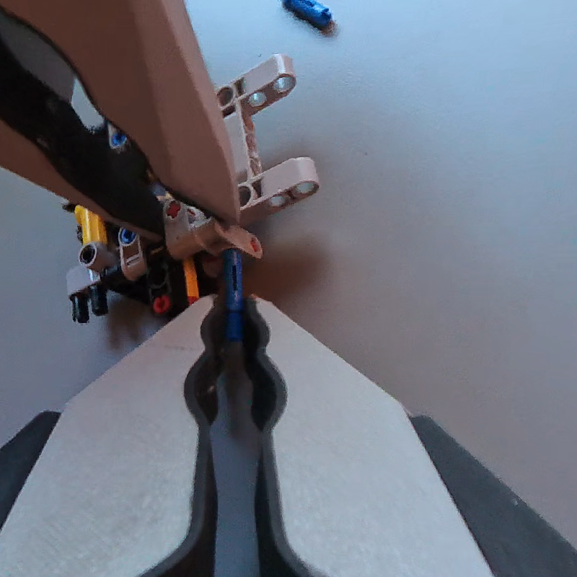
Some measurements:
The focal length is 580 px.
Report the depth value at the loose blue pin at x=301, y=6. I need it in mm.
Around 185mm.

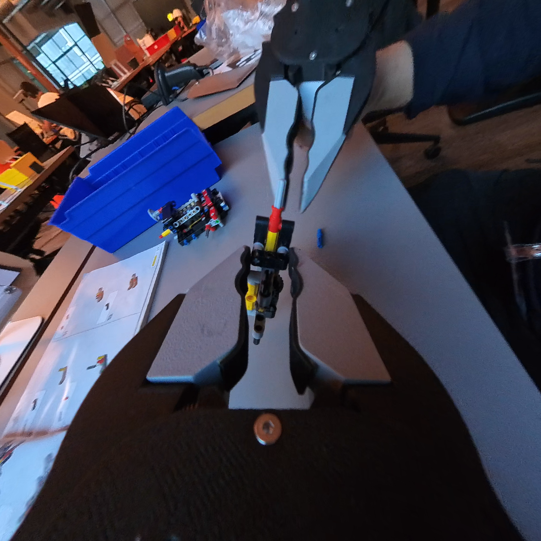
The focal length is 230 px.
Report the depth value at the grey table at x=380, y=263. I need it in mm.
Around 206mm.

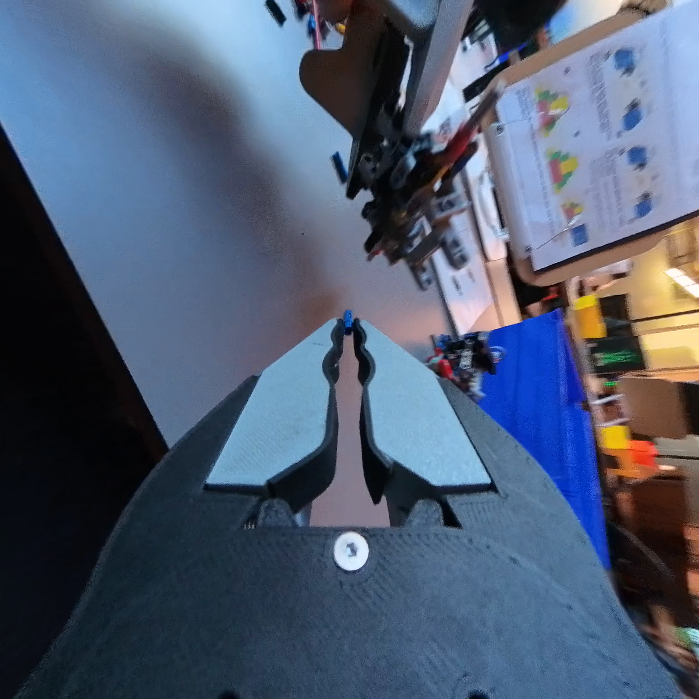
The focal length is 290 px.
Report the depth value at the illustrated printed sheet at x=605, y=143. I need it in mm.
Around 452mm.

